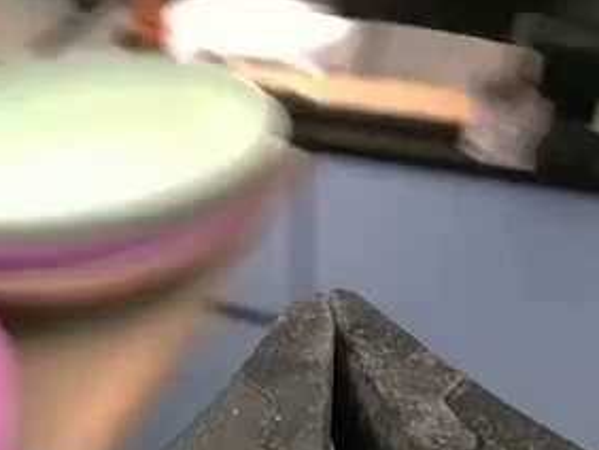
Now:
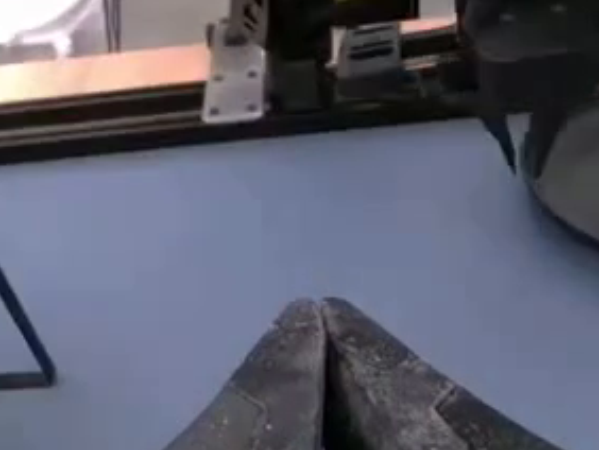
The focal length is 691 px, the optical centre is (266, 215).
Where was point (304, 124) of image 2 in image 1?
[559, 180]
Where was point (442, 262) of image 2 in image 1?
out of view
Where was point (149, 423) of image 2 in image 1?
hidden
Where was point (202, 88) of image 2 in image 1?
[460, 127]
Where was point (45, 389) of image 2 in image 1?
hidden
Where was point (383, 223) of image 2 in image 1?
out of view
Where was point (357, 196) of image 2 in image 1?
out of view
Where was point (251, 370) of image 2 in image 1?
on the gripper
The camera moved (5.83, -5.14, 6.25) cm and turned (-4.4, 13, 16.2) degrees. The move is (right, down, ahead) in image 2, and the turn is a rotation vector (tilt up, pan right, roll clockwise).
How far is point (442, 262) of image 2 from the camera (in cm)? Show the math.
In image 1: out of view, so can't triangulate
Depth ≈ 43.5 cm
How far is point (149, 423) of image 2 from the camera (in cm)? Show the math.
In image 1: hidden, so can't triangulate
Depth ≈ 37.5 cm
